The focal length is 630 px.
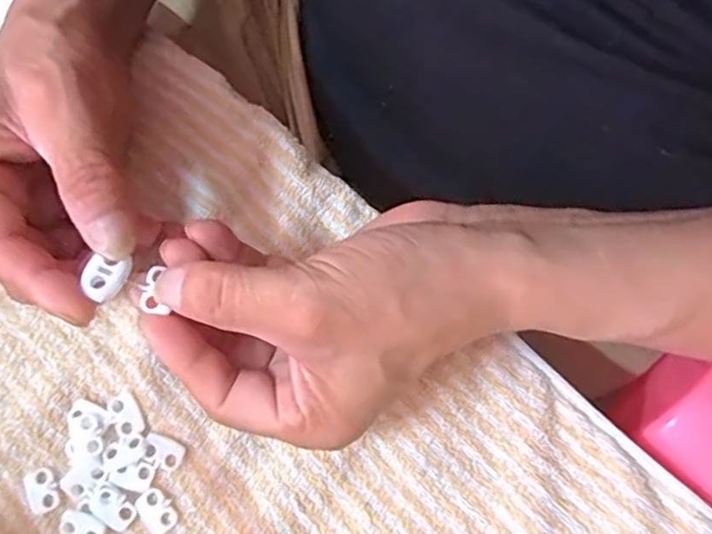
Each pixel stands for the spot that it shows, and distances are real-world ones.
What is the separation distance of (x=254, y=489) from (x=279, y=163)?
0.15m

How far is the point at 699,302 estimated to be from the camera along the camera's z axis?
22.9cm

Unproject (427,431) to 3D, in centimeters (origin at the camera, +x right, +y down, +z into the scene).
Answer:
(3.0, 7.0, 26.8)

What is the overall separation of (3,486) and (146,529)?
0.213 feet

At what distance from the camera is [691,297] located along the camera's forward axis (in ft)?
0.75

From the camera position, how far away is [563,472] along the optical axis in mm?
266

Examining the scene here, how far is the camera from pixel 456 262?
8.41 inches

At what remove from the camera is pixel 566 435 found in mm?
272

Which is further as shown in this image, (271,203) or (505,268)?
(271,203)

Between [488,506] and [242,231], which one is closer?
[488,506]

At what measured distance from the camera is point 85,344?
27.8cm

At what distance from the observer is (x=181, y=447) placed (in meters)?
0.26

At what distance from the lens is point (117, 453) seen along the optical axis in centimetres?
25.9

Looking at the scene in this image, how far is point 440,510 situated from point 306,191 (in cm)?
15.3

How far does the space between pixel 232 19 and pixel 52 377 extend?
0.716 feet

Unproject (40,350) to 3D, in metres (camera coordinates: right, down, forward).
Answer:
(-0.142, 0.038, 0.277)

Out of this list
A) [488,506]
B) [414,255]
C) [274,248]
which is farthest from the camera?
[274,248]

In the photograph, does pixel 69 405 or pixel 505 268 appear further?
pixel 69 405

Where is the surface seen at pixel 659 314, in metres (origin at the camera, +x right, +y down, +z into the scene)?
(0.106, 0.017, 0.229)

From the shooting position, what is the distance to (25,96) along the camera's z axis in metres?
0.22

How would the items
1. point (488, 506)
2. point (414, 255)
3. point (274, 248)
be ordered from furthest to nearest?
point (274, 248) > point (488, 506) > point (414, 255)

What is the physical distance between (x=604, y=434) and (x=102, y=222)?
8.61 inches

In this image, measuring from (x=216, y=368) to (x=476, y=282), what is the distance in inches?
3.82
